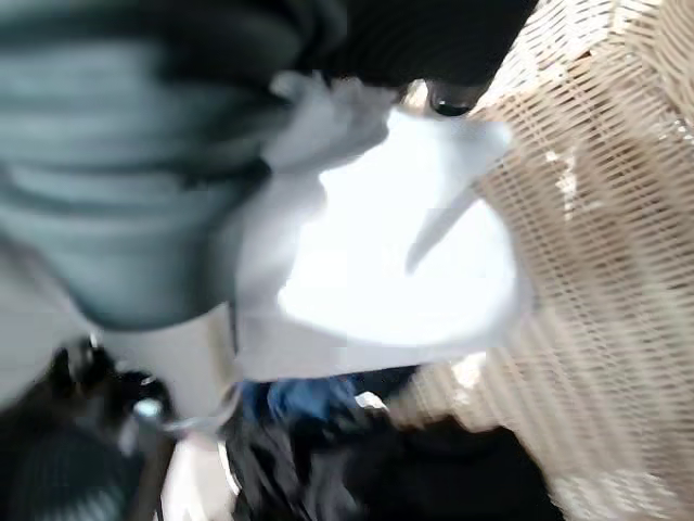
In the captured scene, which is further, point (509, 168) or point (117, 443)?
point (509, 168)

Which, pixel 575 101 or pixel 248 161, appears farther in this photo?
pixel 575 101

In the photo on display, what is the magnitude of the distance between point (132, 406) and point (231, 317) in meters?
0.039

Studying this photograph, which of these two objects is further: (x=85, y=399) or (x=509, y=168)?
(x=509, y=168)

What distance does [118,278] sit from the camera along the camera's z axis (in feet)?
0.198

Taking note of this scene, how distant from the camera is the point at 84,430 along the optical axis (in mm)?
106

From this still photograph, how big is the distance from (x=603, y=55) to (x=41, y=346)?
32.5 cm

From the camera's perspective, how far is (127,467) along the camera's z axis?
11.6 centimetres

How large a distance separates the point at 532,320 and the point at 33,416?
0.276 metres

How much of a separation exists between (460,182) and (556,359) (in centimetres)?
20.0

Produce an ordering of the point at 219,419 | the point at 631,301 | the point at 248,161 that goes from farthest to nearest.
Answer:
1. the point at 631,301
2. the point at 219,419
3. the point at 248,161

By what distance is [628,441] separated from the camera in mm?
220

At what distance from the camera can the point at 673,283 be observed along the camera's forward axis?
0.206 meters

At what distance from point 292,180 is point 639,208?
0.787 feet

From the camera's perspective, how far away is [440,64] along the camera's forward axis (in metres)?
0.065

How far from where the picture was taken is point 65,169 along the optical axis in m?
0.049

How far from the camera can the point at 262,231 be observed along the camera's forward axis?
92 millimetres

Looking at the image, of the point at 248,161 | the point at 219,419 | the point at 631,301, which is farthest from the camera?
the point at 631,301

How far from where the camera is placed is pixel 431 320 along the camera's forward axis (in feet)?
0.362

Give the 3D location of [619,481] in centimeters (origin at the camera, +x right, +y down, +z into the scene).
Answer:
(19.0, 13.5, 22.3)

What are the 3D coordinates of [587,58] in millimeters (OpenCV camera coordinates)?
(171, -145, 227)

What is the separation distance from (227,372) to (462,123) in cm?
9.6

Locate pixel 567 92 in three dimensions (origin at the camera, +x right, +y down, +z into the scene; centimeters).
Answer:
(16.1, -12.5, 23.3)
